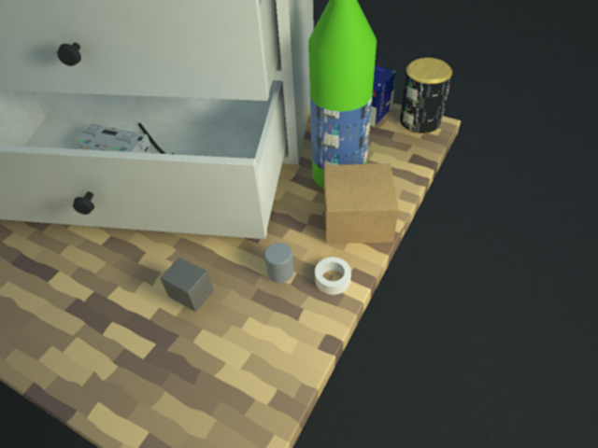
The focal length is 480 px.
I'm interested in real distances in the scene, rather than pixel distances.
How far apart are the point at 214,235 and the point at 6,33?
374 mm

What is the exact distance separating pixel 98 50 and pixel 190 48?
12.3 centimetres

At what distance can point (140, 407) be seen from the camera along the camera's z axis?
0.552 meters

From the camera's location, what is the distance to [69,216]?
0.707 metres

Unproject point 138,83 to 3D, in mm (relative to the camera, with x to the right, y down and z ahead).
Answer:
(-214, -188, 639)

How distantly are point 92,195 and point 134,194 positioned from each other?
0.061m

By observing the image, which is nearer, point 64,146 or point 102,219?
point 102,219

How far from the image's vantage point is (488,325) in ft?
4.268

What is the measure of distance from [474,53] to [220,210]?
6.437 feet

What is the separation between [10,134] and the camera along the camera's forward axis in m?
0.820

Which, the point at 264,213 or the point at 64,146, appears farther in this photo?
the point at 64,146

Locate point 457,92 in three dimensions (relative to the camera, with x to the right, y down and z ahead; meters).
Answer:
(0.666, -0.552, 2.012)

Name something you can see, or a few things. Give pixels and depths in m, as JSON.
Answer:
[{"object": "block", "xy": [187, 284], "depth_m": 0.605}, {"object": "box", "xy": [111, 140], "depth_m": 0.812}, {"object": "can", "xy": [424, 95], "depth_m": 0.788}]

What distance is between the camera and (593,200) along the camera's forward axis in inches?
62.25

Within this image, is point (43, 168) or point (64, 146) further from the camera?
point (64, 146)

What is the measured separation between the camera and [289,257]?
0.628m

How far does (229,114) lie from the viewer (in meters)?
0.844

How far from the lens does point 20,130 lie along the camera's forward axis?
0.842m
